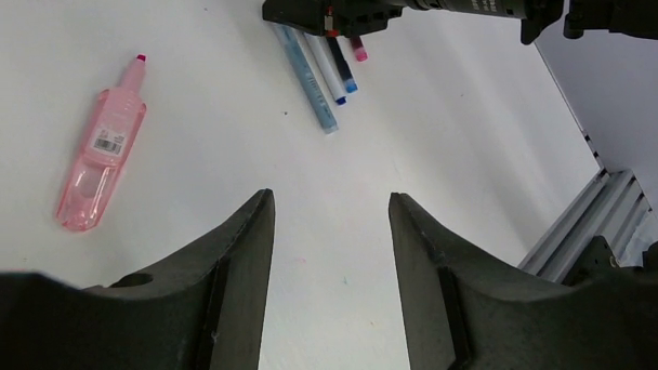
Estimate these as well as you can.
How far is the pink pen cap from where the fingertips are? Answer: ~15.8 cm
